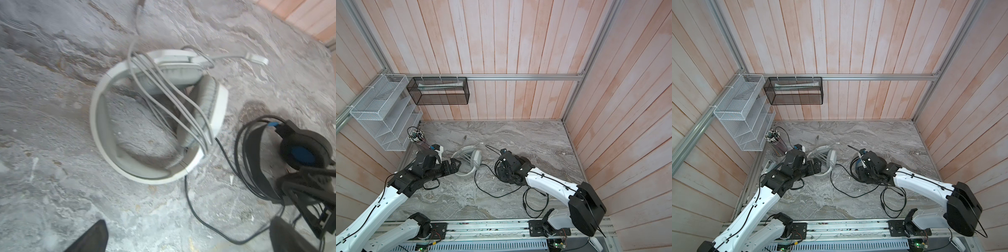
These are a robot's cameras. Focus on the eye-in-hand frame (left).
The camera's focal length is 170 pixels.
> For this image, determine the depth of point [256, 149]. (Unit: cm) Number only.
32
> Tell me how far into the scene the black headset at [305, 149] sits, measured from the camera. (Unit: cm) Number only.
33
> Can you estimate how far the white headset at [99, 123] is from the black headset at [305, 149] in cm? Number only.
41
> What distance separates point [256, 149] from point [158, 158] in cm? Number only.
20
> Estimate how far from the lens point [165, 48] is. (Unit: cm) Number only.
35
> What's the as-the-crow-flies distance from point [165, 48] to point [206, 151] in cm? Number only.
22
